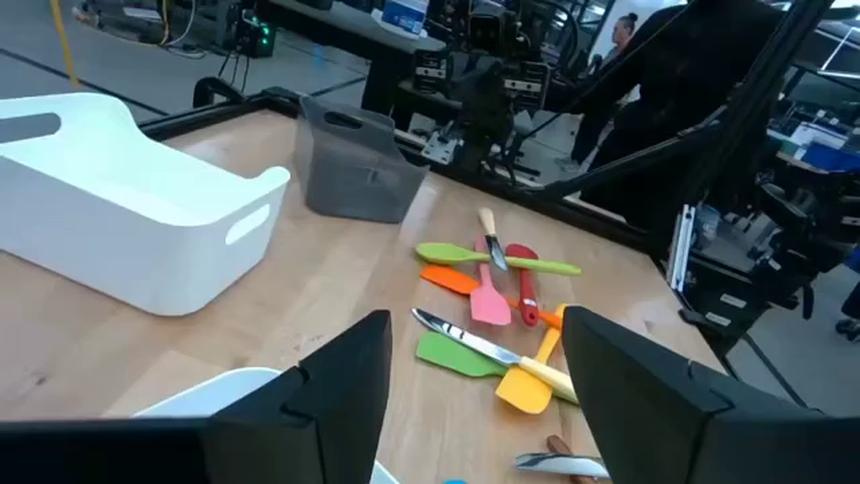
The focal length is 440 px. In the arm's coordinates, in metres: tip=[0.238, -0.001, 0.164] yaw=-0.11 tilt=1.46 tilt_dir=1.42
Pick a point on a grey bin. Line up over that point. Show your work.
Grey bin: at (359, 180)
Where the gripper would land: below the image
Offset right in the image ~ -0.058 m
Offset up in the image ~ 0.366 m
Image right, in the arm's axes = (cos(yaw), sin(yaw)) = (cos(-0.11), sin(-0.11)) = (0.994, -0.110)
Image up, in the arm's axes = (-sin(yaw), cos(yaw)) = (0.110, 0.994)
Move = offset right * image right + offset up * image up = -0.058 * (0.994, -0.110) + 0.366 * (0.110, 0.994) = (-0.017, 0.370) m
New position = tip + move = (0.238, -0.001) + (-0.017, 0.370) = (0.221, 0.369) m
Length of the move = sqrt((-0.017)**2 + 0.370**2) = 0.370 m
Lined up before moving (within 0.02 m)? 0.370 >= 0.02, so no
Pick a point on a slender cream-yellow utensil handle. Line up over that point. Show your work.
Slender cream-yellow utensil handle: at (547, 374)
Where the gripper would land: below the image
Offset right in the image ~ 0.133 m
Offset up in the image ~ 0.170 m
Image right, in the arm's axes = (cos(yaw), sin(yaw)) = (cos(-0.11), sin(-0.11)) = (0.994, -0.110)
Image up, in the arm's axes = (-sin(yaw), cos(yaw)) = (0.110, 0.994)
Move = offset right * image right + offset up * image up = 0.133 * (0.994, -0.110) + 0.170 * (0.110, 0.994) = (0.151, 0.154) m
New position = tip + move = (0.238, -0.001) + (0.151, 0.154) = (0.389, 0.153) m
Length of the move = sqrt(0.151**2 + 0.154**2) = 0.216 m
Lined up before moving (within 0.02 m)? 0.216 >= 0.02, so no
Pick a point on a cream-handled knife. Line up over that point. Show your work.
Cream-handled knife: at (491, 350)
Where the gripper would land: below the image
Offset right in the image ~ 0.093 m
Offset up in the image ~ 0.193 m
Image right, in the arm's axes = (cos(yaw), sin(yaw)) = (cos(-0.11), sin(-0.11)) = (0.994, -0.110)
Image up, in the arm's axes = (-sin(yaw), cos(yaw)) = (0.110, 0.994)
Move = offset right * image right + offset up * image up = 0.093 * (0.994, -0.110) + 0.193 * (0.110, 0.994) = (0.114, 0.182) m
New position = tip + move = (0.238, -0.001) + (0.114, 0.182) = (0.352, 0.181) m
Length of the move = sqrt(0.114**2 + 0.182**2) = 0.215 m
Lined up before moving (within 0.02 m)? 0.215 >= 0.02, so no
